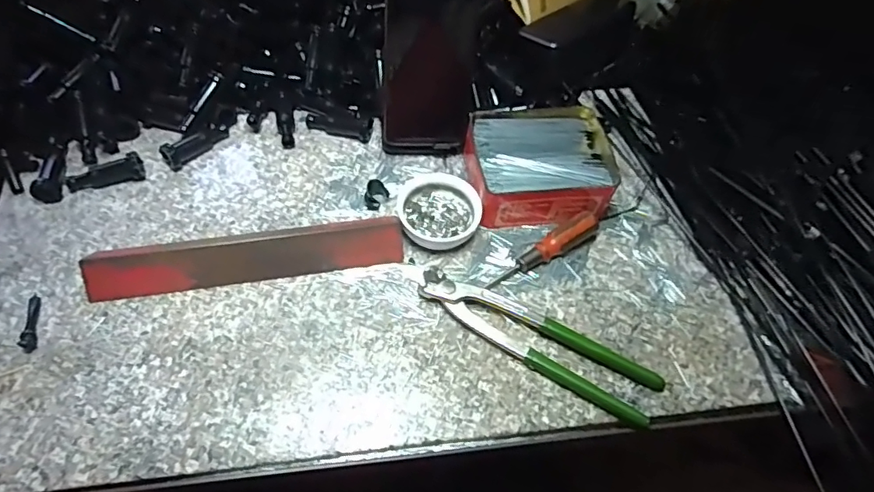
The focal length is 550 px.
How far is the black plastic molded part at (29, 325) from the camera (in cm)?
42.8
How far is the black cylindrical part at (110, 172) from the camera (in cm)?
50.0
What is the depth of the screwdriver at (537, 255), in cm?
46.3
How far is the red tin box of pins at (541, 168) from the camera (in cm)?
49.9
